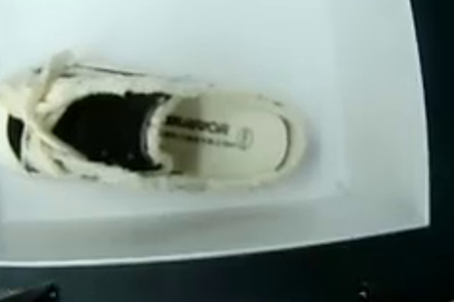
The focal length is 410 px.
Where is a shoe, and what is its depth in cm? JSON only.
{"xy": [68, 120], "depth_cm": 28.4}
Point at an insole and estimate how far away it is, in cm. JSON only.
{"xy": [218, 139], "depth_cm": 31.3}
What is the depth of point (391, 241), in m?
0.340
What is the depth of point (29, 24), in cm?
33.8
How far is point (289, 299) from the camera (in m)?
0.341
